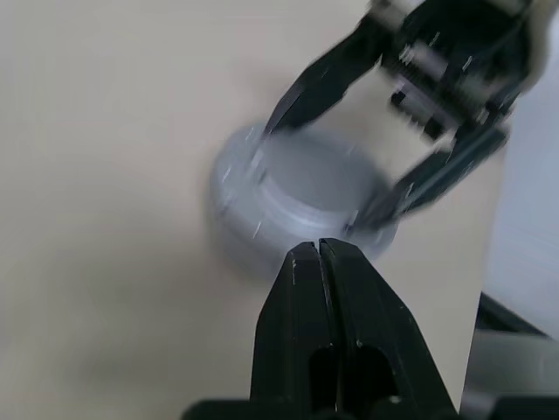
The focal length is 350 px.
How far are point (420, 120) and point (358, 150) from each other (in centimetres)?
4.1

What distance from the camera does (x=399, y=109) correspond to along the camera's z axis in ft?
0.554

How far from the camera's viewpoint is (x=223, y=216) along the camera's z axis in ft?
0.530

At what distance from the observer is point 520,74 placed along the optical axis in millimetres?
142

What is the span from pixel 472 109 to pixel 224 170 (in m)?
0.114

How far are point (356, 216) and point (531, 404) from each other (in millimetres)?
116

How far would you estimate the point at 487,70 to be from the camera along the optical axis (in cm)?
14.3

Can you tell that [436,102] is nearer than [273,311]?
No

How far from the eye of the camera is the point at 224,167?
6.66 inches

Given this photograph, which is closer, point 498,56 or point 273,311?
point 273,311

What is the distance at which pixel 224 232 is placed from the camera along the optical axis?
0.163m

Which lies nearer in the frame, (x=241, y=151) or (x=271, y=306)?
(x=271, y=306)

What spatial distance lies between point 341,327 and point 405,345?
0.038ft

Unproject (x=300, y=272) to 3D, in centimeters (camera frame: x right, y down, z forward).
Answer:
(0.4, 1.3, 7.5)

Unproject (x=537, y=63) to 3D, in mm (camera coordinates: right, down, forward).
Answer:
(112, -65, 148)

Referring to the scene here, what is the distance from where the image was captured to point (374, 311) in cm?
6.5

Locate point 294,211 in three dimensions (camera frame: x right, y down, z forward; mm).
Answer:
(7, 0, 159)

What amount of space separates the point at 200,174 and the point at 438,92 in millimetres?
121

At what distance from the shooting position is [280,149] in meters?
0.178

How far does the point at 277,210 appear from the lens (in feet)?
0.523

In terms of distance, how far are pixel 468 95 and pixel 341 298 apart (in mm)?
123
